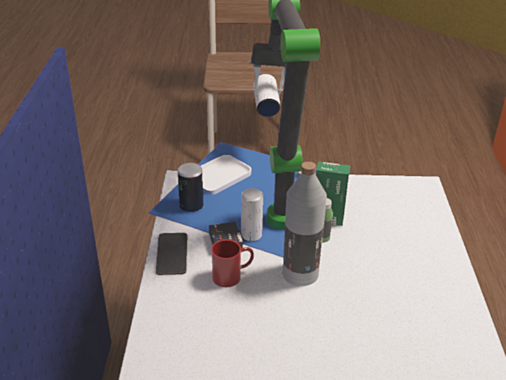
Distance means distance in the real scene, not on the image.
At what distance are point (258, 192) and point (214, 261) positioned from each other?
0.713ft

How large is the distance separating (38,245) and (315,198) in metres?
0.670

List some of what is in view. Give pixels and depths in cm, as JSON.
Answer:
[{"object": "bottle", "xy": [303, 228], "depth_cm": 145.2}, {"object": "mug", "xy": [228, 267], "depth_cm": 150.9}]

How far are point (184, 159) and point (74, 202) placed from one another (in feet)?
5.085

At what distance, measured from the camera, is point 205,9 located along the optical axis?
5173mm

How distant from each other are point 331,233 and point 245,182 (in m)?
0.317

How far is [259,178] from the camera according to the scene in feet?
6.269

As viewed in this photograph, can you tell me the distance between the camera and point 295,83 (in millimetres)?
1421

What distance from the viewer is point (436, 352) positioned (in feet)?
4.576

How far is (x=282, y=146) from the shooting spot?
5.162ft

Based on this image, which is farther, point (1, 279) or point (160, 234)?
point (160, 234)

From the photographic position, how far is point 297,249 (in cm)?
149.0

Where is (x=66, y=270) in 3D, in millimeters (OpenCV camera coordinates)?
(-510, 219, 1798)

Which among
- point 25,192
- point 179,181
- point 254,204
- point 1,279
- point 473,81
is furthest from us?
point 473,81

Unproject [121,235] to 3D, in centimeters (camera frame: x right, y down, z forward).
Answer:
(-57.7, 19.9, 289.1)

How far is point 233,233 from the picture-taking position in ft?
5.446

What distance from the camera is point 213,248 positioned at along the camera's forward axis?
152.9cm

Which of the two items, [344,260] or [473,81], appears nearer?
[344,260]
